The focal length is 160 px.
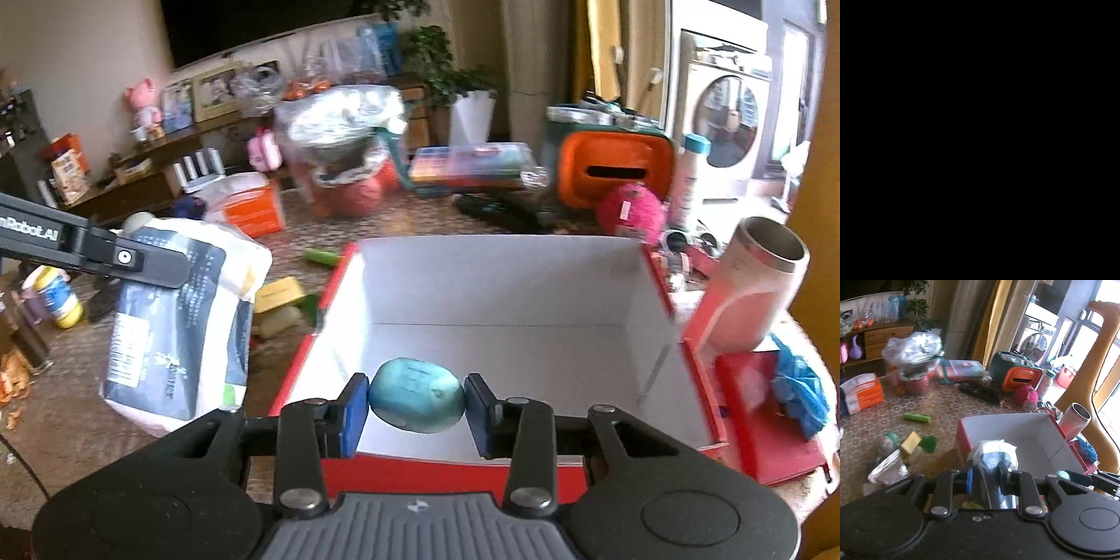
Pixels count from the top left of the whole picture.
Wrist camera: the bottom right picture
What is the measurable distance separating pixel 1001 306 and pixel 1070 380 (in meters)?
1.613

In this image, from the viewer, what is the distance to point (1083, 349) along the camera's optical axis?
2.187 m

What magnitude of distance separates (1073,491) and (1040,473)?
0.384 m

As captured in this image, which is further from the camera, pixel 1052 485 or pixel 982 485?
pixel 982 485

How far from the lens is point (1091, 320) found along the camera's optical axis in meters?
1.797

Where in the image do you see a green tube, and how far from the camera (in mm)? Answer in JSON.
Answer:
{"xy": [917, 418], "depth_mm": 446}

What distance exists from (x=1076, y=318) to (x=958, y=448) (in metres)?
2.825

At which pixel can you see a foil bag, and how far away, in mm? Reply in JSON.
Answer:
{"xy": [887, 471], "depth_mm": 271}

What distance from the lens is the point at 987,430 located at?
413 mm

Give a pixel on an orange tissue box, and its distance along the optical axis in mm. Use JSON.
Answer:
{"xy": [864, 394], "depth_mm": 396}

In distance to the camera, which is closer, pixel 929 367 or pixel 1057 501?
pixel 1057 501

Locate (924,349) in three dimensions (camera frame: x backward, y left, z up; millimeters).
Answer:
(-453, 176, 223)

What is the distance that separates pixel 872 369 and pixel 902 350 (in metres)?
1.369

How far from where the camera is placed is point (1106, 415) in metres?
1.856

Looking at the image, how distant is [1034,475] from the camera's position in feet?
1.340

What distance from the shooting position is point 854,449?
0.327 m

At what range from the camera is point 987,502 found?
11.8cm

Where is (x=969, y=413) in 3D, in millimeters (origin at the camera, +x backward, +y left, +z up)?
(-531, 34, 22)

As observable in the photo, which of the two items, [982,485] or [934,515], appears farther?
[982,485]

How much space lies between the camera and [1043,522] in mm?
50
